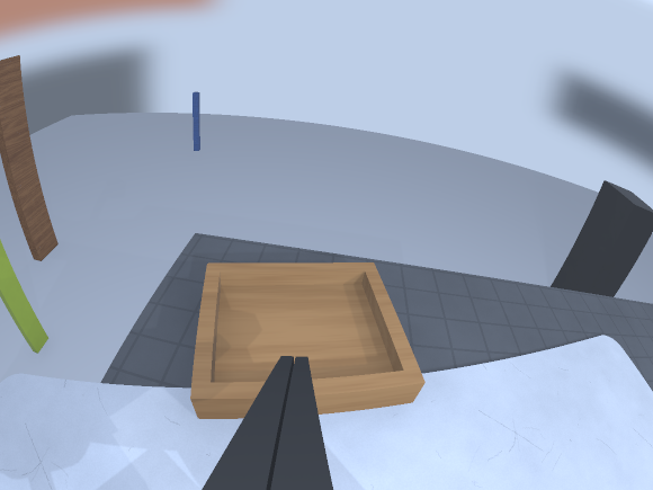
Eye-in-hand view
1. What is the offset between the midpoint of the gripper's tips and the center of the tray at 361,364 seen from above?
0.04 meters
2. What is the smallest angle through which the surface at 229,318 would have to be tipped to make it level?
0 degrees
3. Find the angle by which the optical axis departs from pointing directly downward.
56 degrees
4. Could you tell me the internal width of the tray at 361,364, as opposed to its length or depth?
0.08 meters
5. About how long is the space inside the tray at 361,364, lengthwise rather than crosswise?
0.09 meters
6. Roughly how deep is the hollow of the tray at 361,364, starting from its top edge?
0.01 meters
